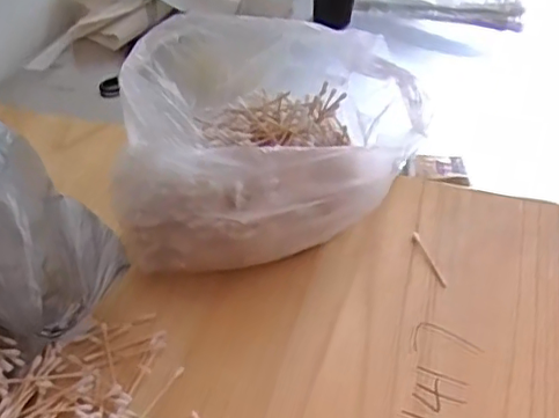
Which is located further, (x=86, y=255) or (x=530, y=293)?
(x=530, y=293)

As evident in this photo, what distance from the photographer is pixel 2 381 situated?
49.8 centimetres

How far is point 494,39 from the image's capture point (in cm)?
110.8

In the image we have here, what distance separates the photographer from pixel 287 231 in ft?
1.787

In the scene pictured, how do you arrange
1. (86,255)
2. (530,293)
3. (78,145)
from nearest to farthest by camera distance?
(86,255)
(530,293)
(78,145)

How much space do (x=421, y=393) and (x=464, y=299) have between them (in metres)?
0.106

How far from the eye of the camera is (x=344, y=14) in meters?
1.109

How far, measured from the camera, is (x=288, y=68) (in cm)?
61.7

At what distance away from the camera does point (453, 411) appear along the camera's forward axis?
503 millimetres

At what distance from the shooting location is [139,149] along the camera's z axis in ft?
1.757

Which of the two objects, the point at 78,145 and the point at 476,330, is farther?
the point at 78,145

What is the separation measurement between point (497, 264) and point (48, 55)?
0.713 m

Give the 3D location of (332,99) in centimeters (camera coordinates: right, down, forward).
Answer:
(5.0, -10.4, 62.7)

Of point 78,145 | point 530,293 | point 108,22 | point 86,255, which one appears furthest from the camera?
point 108,22

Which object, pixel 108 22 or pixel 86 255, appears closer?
pixel 86 255

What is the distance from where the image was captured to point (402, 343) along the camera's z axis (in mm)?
546

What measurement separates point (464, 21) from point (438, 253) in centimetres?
57.4

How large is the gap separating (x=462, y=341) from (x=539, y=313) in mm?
80

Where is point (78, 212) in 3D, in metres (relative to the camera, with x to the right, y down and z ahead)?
(-0.165, 0.003, 0.539)

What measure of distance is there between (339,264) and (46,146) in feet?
1.272

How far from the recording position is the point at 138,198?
557 millimetres

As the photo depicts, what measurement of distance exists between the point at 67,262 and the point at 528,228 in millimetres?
418

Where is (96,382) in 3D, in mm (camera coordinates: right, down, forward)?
(-146, 139, 524)
